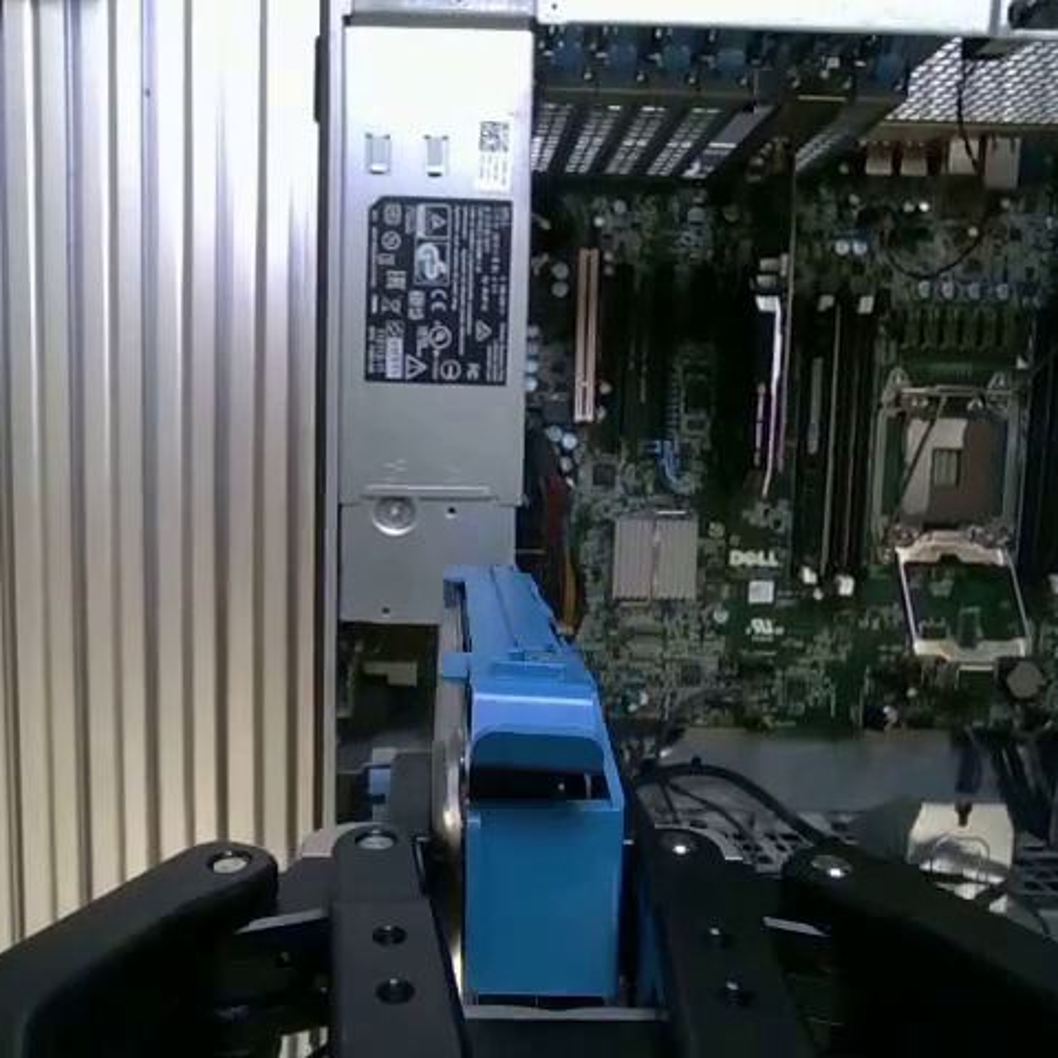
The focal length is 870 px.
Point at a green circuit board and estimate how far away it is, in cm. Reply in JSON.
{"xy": [768, 644], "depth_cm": 47.1}
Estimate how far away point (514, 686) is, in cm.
12.1
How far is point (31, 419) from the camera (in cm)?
47.5
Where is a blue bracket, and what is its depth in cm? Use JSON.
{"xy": [543, 858], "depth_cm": 11.2}
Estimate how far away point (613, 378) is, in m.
0.452
